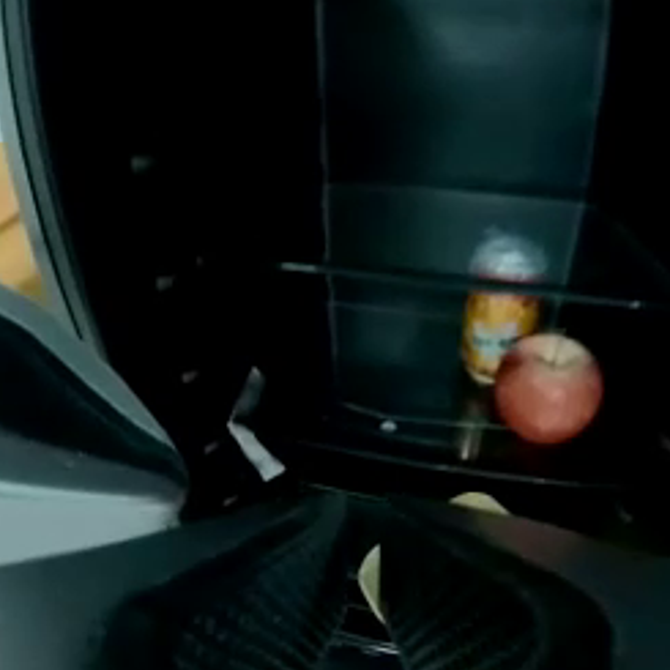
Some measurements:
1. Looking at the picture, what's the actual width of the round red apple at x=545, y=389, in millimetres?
73 millimetres
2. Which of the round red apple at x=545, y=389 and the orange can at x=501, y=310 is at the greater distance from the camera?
The orange can
